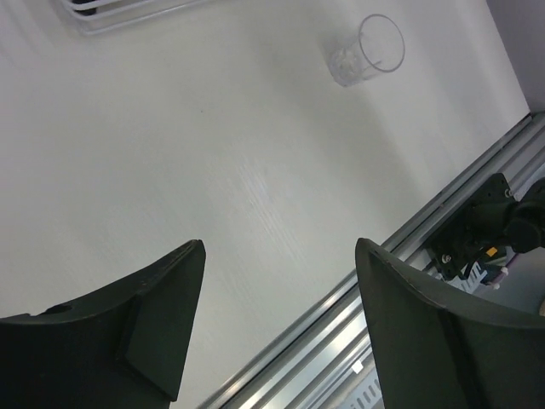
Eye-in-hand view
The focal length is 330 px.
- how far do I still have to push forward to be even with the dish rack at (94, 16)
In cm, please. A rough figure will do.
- 24 centimetres
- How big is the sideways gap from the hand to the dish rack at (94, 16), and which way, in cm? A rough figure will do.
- 17 centimetres to the left
